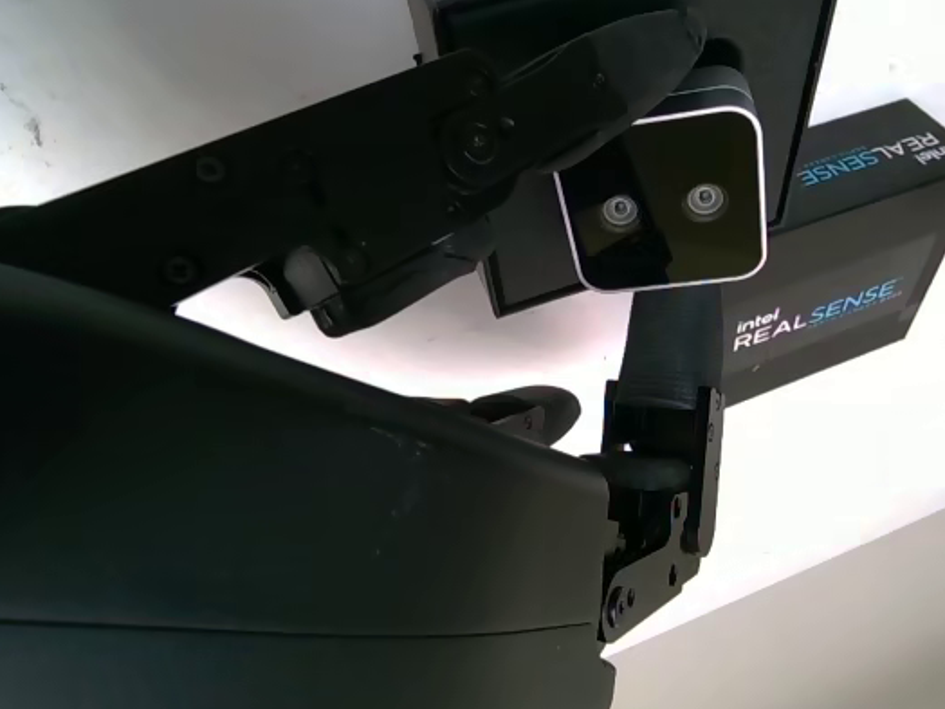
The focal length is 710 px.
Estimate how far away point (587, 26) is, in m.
0.136
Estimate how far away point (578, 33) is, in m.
0.136
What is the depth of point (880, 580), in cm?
96.4
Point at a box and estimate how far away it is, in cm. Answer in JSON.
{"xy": [886, 181], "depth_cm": 21.6}
